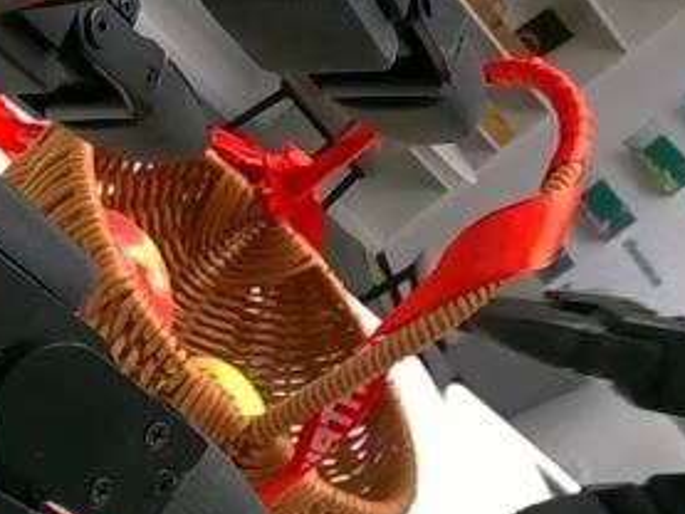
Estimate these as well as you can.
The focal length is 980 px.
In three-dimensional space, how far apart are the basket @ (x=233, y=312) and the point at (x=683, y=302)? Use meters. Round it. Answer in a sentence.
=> As the crow flies, the basket @ (x=233, y=312) to the point at (x=683, y=302) is 3.1 meters.
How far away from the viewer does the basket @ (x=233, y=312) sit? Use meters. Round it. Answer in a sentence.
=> The basket @ (x=233, y=312) has a depth from the camera of 0.4 meters.
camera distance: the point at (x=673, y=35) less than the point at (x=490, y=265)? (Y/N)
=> N
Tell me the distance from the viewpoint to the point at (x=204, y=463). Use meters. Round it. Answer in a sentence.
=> The point at (x=204, y=463) sits 0.1 meters from the camera.
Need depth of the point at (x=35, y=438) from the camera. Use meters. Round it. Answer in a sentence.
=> The point at (x=35, y=438) has a depth from the camera of 0.1 meters.
